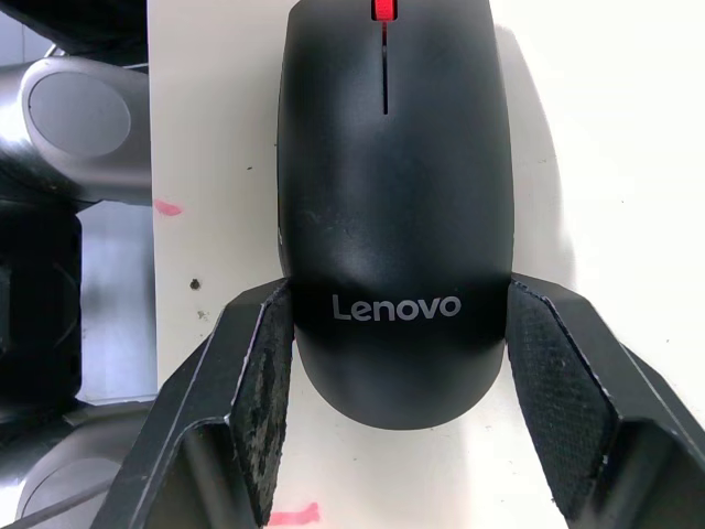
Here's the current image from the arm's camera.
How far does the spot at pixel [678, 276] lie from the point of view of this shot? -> around 4.4 in
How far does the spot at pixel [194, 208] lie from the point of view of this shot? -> around 5.3 in
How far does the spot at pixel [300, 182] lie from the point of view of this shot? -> around 3.8 in
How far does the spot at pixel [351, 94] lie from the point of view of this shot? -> around 3.6 in
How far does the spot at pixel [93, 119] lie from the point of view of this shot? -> around 10.7 in
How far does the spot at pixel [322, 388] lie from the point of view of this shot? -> around 3.9 in
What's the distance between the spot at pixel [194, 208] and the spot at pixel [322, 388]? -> around 2.8 in
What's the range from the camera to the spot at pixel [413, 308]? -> around 3.4 in
